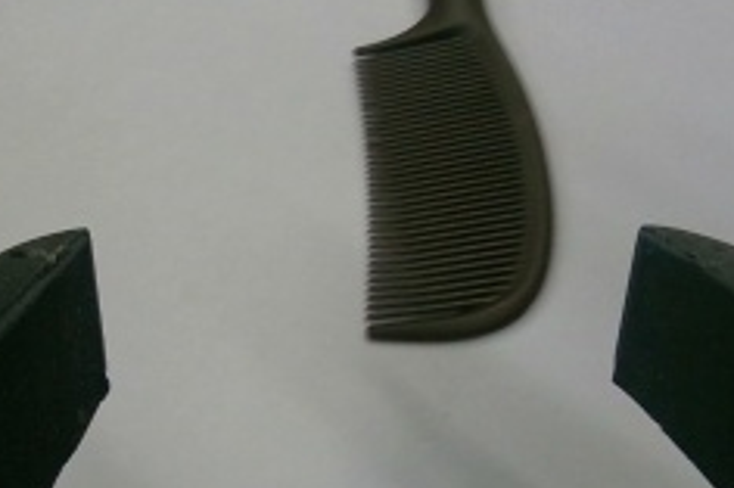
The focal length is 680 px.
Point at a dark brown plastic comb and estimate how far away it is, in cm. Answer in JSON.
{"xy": [458, 169], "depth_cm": 20.1}
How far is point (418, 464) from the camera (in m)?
0.159
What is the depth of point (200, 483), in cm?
16.8
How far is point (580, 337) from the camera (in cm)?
16.7
